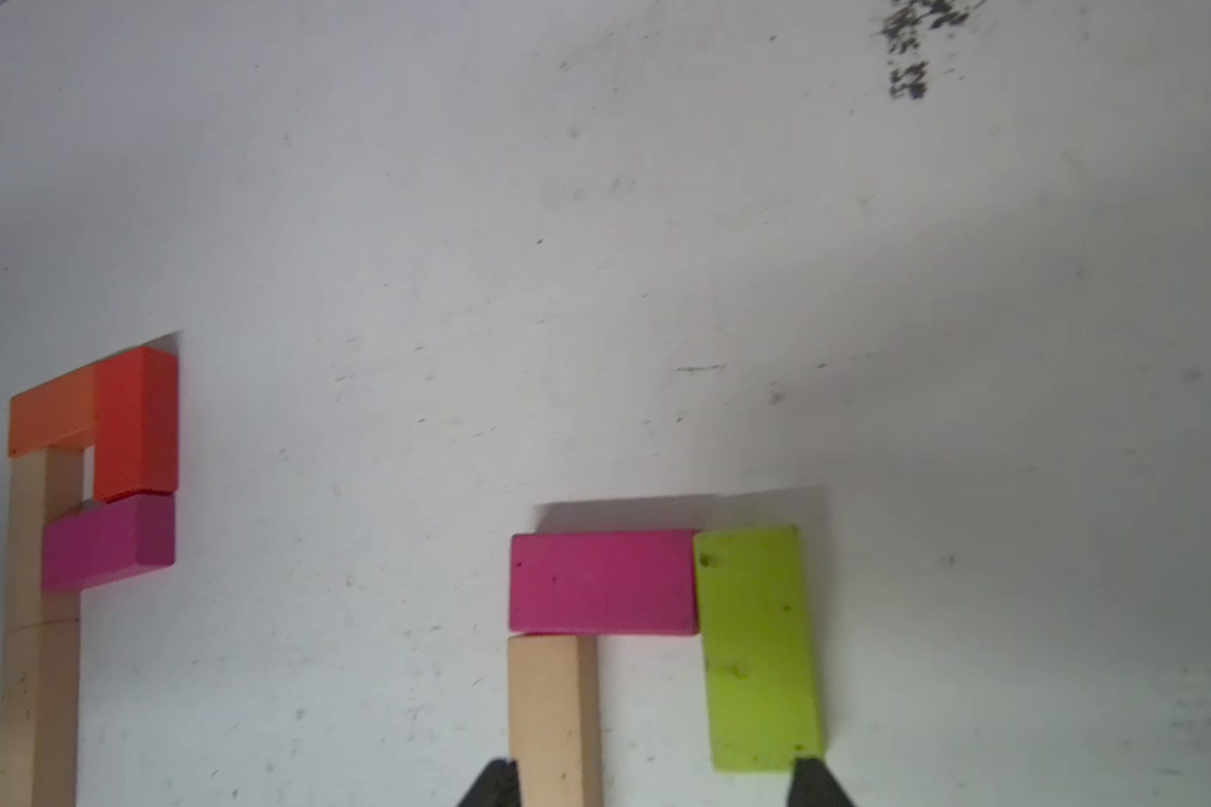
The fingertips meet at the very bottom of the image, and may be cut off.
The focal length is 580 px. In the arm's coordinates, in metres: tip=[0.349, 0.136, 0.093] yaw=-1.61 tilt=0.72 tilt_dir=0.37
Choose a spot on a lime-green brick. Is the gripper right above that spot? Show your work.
Lime-green brick: pixel (763, 649)
Spot straight below the gripper: (737, 709)
Offset right in the image: about 0.007 m
Offset up in the image: about 0.014 m
Image right, in the arm's axes = (cos(yaw), sin(yaw)) = (cos(-1.61), sin(-1.61)) = (-0.039, -0.999)
Image up, in the arm's axes = (-sin(yaw), cos(yaw)) = (0.999, -0.039)
Move = offset right * image right + offset up * image up = 0.007 * (-0.039, -0.999) + 0.014 * (0.999, -0.039) = (0.014, -0.008) m
Target = tip + move = (0.349, 0.136) + (0.014, -0.008) = (0.363, 0.128) m
Length of the move = sqrt(0.014^2 + (-0.008)^2) = 0.016 m
Lined up (within 0.02 m)? 0.016 < 0.02, so yes
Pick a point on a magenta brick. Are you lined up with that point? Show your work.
Magenta brick: pixel (600, 581)
Spot straight below the gripper: (737, 709)
Offset right in the image: about -0.040 m
Offset up in the image: about 0.031 m
Image right, in the arm's axes = (cos(yaw), sin(yaw)) = (cos(-1.61), sin(-1.61)) = (-0.039, -0.999)
Image up, in the arm's axes = (-sin(yaw), cos(yaw)) = (0.999, -0.039)
Move = offset right * image right + offset up * image up = -0.040 * (-0.039, -0.999) + 0.031 * (0.999, -0.039) = (0.033, 0.039) m
Target = tip + move = (0.349, 0.136) + (0.033, 0.039) = (0.382, 0.175) m
Length of the move = sqrt(0.033^2 + 0.039^2) = 0.051 m
Lined up (within 0.02 m)? 0.051 >= 0.02, so no
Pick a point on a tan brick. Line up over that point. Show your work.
Tan brick: pixel (558, 781)
Spot straight below the gripper: (737, 709)
Offset right in the image: about -0.053 m
Offset up in the image: about -0.023 m
Image right, in the arm's axes = (cos(yaw), sin(yaw)) = (cos(-1.61), sin(-1.61)) = (-0.039, -0.999)
Image up, in the arm's axes = (-sin(yaw), cos(yaw)) = (0.999, -0.039)
Move = offset right * image right + offset up * image up = -0.053 * (-0.039, -0.999) + (-0.023) * (0.999, -0.039) = (-0.021, 0.054) m
Target = tip + move = (0.349, 0.136) + (-0.021, 0.054) = (0.328, 0.190) m
Length of the move = sqrt((-0.021)^2 + 0.054^2) = 0.058 m
Lined up before the move (within 0.02 m)? 0.058 >= 0.02, so no
